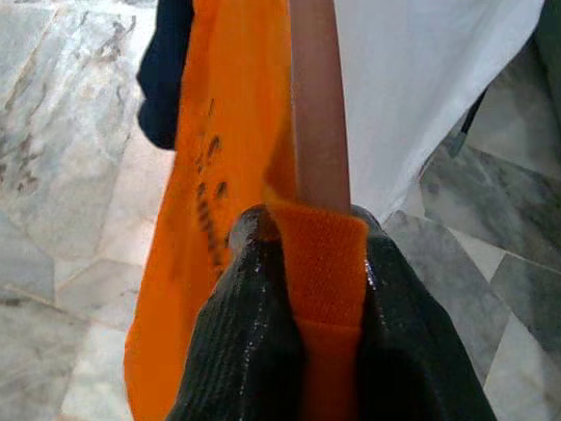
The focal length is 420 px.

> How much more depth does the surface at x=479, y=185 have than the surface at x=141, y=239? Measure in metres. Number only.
0.209
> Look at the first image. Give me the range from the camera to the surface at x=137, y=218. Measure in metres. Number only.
0.869
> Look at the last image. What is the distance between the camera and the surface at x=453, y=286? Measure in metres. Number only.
0.887
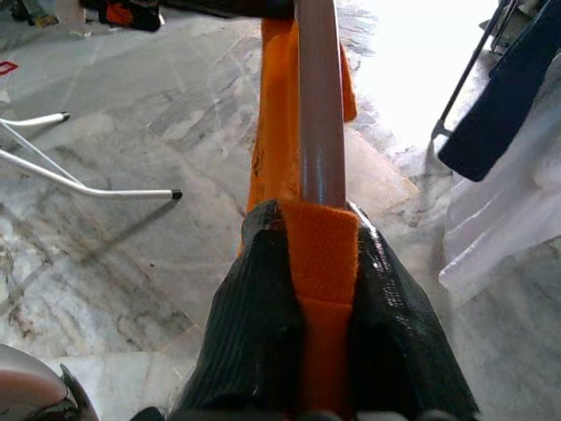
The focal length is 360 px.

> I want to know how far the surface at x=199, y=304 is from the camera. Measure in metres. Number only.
0.816
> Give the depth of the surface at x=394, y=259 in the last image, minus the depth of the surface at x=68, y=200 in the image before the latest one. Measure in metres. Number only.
-0.803
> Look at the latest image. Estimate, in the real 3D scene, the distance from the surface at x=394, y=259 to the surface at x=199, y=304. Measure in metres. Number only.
0.804
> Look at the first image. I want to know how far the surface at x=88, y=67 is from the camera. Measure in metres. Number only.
1.110
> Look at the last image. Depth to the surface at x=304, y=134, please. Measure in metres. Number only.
0.074
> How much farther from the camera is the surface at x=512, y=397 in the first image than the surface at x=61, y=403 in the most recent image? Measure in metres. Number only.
0.411
